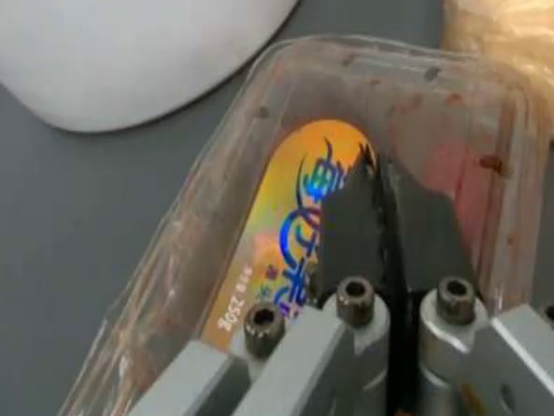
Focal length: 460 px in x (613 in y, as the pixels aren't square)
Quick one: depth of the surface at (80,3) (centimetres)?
Looks like 19.4 cm.

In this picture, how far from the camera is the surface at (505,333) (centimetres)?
7.2 cm, roughly.

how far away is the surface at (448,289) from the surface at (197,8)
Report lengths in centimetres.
They're about 16.6 cm apart.

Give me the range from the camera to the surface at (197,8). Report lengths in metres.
Approximately 0.214 m.

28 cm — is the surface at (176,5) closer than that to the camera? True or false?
true

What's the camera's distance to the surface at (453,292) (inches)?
It's roughly 3.5 in from the lens.

